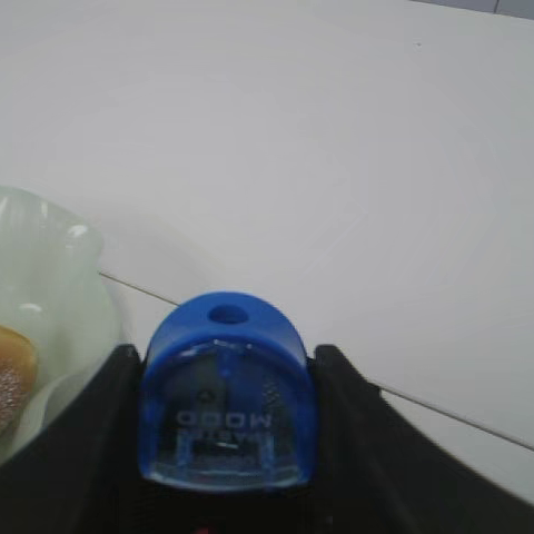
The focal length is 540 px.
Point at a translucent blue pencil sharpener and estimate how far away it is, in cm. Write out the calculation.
Position in the image: (229, 406)
Edge pixels: (227, 293), (227, 491)
Apparent size = 491 - 293 = 198 px
Physical size ~ 3.8 cm
Distance from the camera = focal length * physical size / apparent size = 540 * 3.8 / 198 = 10.4 cm
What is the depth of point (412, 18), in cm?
67.0
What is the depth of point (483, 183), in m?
0.422
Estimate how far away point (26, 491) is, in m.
0.068
